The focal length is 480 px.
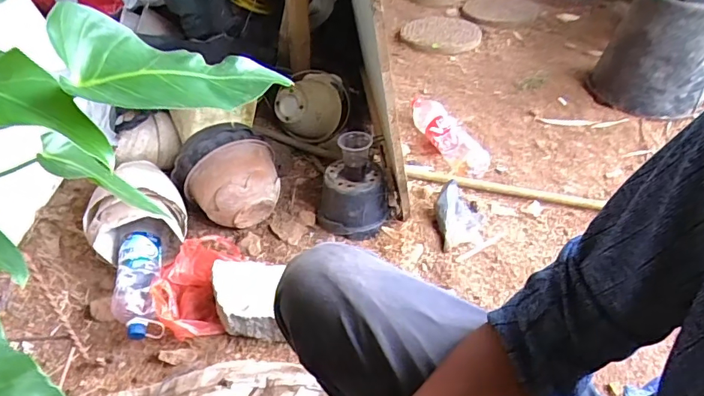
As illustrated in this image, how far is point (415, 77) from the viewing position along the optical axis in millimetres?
1617

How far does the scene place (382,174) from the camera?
1155 millimetres

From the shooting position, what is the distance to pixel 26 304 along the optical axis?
0.965 m

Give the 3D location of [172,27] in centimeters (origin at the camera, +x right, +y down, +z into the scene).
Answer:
(-55.4, -52.4, 147.8)

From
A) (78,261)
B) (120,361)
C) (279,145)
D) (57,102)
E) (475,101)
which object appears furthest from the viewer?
(475,101)

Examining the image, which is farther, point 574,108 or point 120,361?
point 574,108

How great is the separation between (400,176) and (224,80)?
24.25 inches

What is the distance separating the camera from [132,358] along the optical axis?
91.0 cm

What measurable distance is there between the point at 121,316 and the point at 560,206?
100.8cm

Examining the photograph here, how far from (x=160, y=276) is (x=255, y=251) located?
0.206 meters

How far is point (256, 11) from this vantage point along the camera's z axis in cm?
152.9

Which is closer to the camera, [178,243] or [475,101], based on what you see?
[178,243]

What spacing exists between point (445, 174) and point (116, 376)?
34.80 inches

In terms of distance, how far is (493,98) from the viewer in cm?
150.6

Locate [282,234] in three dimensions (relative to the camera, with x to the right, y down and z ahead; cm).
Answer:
(-16.1, 8.4, 110.4)

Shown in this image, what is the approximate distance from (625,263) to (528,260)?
778mm

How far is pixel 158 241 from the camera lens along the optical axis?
1.031m

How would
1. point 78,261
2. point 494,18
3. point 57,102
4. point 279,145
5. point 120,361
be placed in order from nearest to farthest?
1. point 57,102
2. point 120,361
3. point 78,261
4. point 279,145
5. point 494,18

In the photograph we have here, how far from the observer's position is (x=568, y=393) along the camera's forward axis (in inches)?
15.03

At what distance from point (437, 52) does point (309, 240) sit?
0.957 m

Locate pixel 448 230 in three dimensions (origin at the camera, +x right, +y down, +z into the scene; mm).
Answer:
(216, 72, 1074)

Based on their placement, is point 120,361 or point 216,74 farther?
point 120,361

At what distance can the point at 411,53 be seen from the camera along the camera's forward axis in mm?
1749
